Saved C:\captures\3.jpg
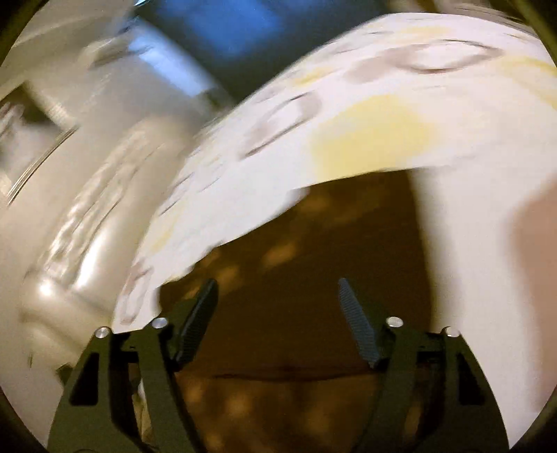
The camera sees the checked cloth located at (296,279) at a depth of 220 mm.
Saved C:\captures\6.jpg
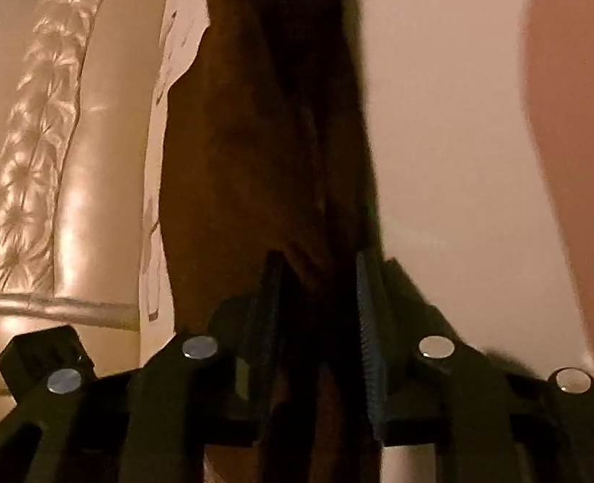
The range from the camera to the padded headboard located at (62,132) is 1260 mm.
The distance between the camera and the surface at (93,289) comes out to 1143 mm.
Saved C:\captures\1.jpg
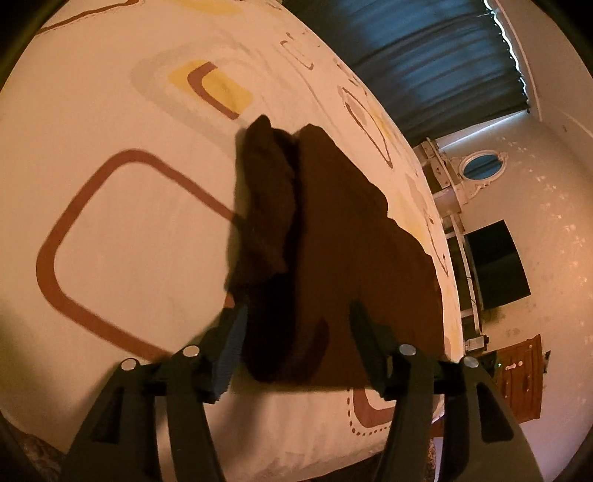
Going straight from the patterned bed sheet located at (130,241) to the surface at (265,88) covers 240 mm.
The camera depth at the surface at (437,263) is 607 mm.
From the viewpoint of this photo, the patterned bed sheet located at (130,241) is 85 mm away.
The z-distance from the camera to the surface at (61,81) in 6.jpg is 1304 mm.
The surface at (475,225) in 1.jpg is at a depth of 1889 mm.
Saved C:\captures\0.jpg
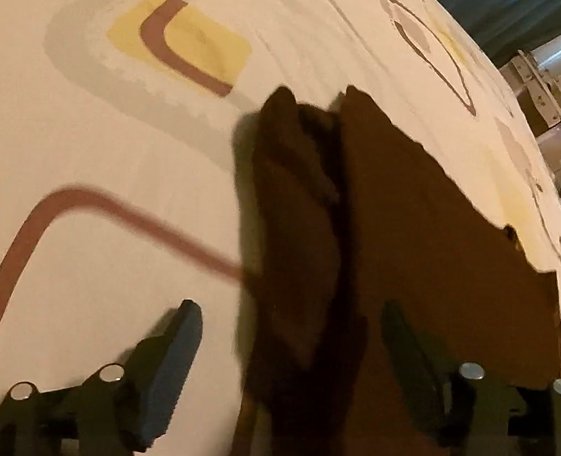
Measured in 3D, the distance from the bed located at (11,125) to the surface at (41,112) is 15 mm.
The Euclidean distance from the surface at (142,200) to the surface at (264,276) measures 59 mm.
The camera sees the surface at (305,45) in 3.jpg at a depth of 1903 mm.
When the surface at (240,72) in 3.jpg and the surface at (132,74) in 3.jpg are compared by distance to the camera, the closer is the surface at (132,74) in 3.jpg.
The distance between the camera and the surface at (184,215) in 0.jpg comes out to 132 mm.
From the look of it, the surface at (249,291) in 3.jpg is 256 mm from the camera.
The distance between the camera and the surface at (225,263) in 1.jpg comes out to 121 mm.
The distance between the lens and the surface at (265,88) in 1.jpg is 224 mm.
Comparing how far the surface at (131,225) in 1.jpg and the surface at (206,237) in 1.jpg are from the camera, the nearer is the surface at (131,225) in 1.jpg.
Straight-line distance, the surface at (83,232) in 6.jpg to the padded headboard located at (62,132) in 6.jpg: 352 mm.
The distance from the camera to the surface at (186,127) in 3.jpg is 1665 mm.
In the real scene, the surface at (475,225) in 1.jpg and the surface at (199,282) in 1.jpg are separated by 2674 mm, point to point.
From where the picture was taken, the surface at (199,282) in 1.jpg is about 106 mm away.
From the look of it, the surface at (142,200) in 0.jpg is 124 mm from the camera.
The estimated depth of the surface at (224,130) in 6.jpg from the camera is 132 mm.
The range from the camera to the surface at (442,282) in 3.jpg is 120 mm.
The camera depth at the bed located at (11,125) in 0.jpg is 98 mm.
